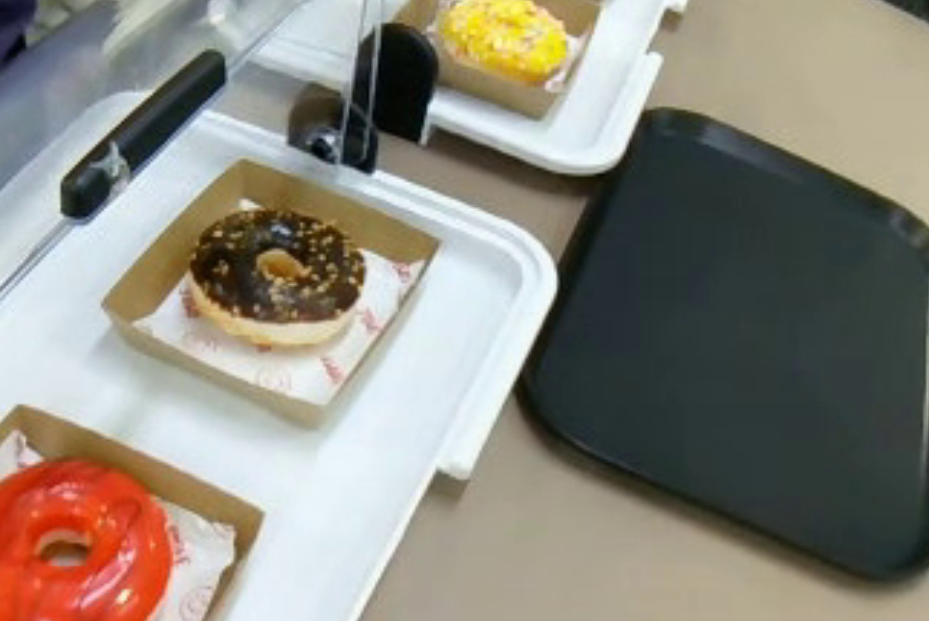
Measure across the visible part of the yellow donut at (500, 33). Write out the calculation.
Real size: about 9.3 cm
Opposite edges: (449, 12), (568, 57)
Apparent size = sqrt((568 - 449)^2 + (57 - 12)^2) = 127 px
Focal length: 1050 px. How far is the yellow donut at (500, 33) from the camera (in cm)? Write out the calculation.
Distance from the camera = focal length * real size / apparent size = 1050 * 9.3 / 127 = 76.9 cm
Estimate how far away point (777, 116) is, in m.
0.767
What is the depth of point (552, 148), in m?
0.659
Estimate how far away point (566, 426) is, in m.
0.545
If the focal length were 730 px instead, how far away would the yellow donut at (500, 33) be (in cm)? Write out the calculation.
Distance from the camera = focal length * real size / apparent size = 730 * 9.3 / 127 = 53.5 cm
